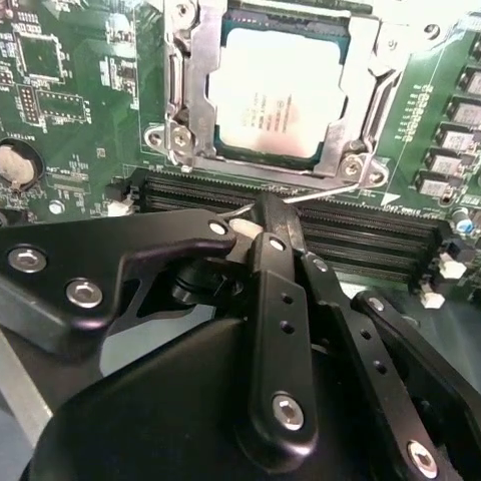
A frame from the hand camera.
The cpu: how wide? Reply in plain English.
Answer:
Approximately 49 millimetres.
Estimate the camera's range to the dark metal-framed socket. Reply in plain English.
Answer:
I'd estimate 155 millimetres.
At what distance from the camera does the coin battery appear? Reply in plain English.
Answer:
181 millimetres from the camera.
